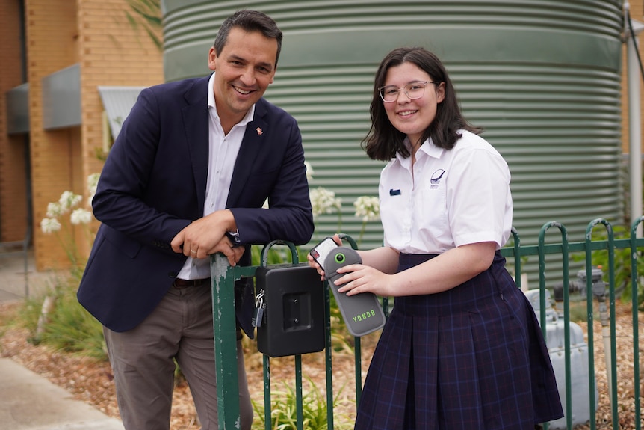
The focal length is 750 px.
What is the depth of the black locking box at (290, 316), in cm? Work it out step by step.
Edges: (290, 265), (290, 356)
True size ≈ 32.9 cm
Size in pixels = 356 − 265 = 91 px
Depth = focal length × true size / size in pixels = 750 × 32.9 / 91 = 271.2 cm
